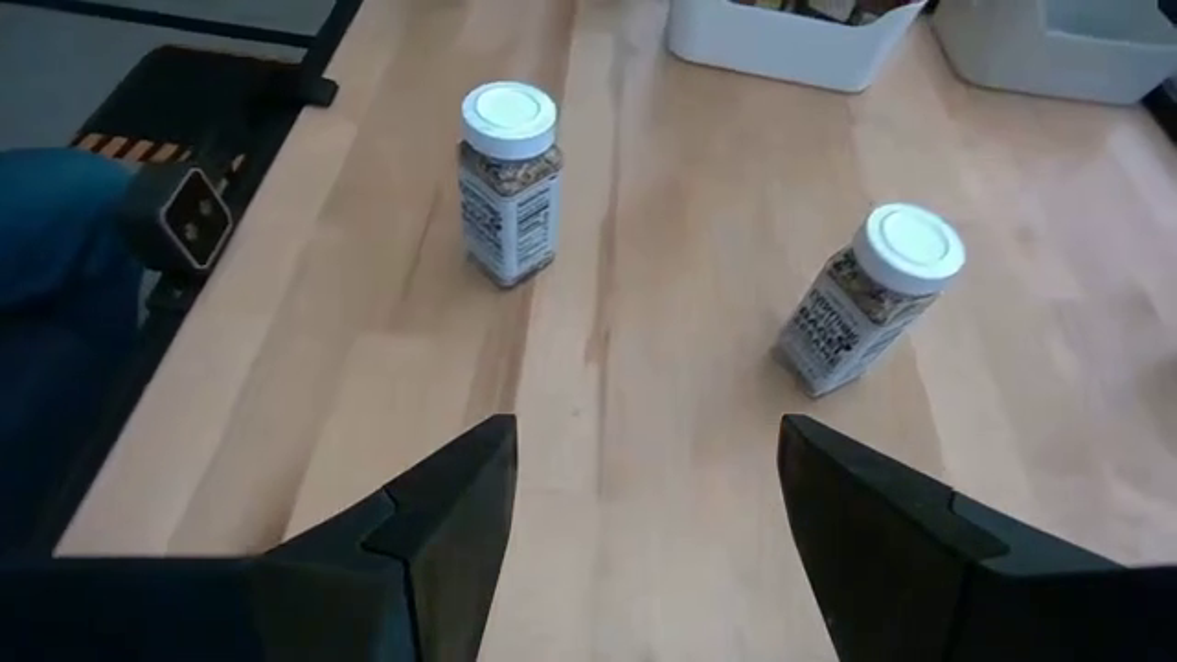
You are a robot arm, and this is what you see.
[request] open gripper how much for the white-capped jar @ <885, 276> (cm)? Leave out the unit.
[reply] 4.8
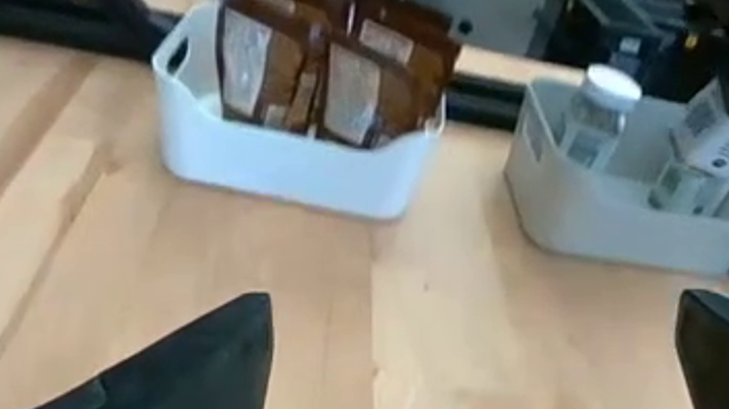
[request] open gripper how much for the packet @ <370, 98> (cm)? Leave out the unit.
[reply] 6.6
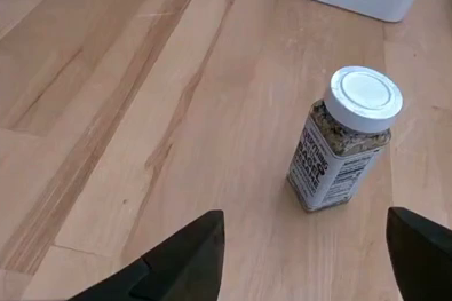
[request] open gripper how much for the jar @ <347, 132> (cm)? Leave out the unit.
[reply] 5.1
